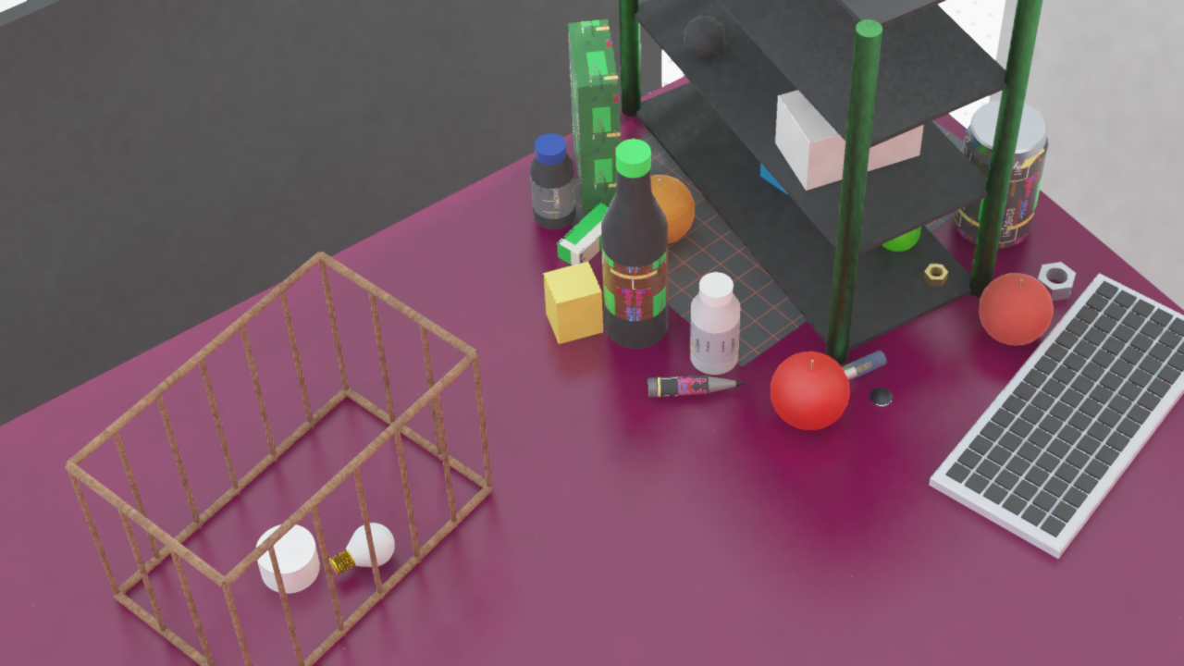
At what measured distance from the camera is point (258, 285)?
8.098 ft

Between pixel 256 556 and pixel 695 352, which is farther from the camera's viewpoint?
pixel 695 352

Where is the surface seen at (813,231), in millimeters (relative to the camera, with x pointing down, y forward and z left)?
(-99, 2024, -217)

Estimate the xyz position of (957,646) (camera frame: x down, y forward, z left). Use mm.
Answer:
(261, 1725, -306)

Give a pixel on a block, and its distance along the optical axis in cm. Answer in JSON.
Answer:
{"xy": [573, 302], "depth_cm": 190.9}

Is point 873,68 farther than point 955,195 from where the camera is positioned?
No

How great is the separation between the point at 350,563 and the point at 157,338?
744 mm

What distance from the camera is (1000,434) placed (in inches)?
72.61

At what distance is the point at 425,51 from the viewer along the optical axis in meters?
2.38

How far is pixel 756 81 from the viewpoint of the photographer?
6.460 ft

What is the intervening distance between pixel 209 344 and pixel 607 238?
0.37 metres

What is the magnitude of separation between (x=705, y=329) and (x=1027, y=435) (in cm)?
30.2

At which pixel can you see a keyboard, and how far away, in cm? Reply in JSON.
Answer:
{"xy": [1071, 417], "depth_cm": 185.3}

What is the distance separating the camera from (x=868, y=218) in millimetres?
1851

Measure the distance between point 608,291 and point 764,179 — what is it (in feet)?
0.85

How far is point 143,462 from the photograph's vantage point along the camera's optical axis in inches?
73.68

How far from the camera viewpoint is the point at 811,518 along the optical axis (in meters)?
1.81

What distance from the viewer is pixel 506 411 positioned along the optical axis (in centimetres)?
189.8
